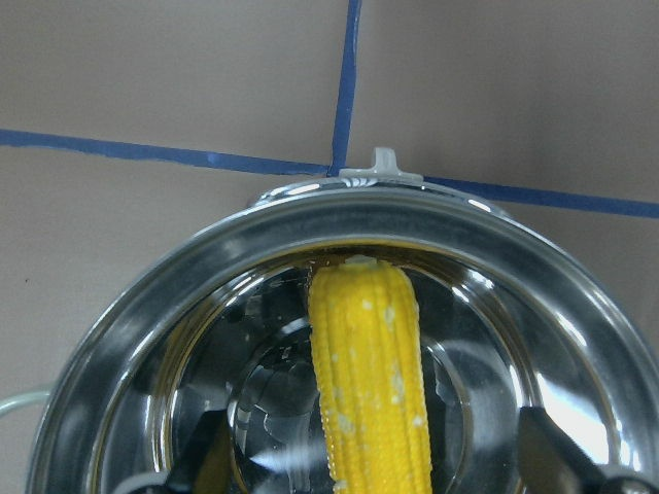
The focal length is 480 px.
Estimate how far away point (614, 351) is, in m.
0.174
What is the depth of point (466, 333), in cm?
25.1
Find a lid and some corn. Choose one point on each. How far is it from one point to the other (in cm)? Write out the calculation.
Lid: pixel (104, 424), depth ≈ 17.3 cm
Corn: pixel (362, 304), depth ≈ 19.7 cm
Offset in the image plane ≈ 10.4 cm
Depth offset = 19.7 − 17.3 = 2.4 cm
Total distance = √(offset in the image plane² + depth offset²) = √(10.4² + 2.4²) = 10.7 cm
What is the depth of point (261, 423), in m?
0.263
